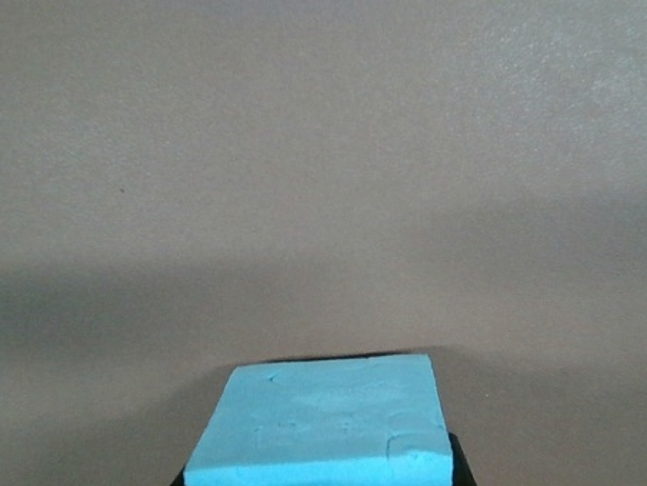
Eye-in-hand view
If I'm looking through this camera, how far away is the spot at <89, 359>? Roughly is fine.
19 cm
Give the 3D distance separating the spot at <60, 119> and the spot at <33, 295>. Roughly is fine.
6 cm
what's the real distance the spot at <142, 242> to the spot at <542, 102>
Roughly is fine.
14 cm
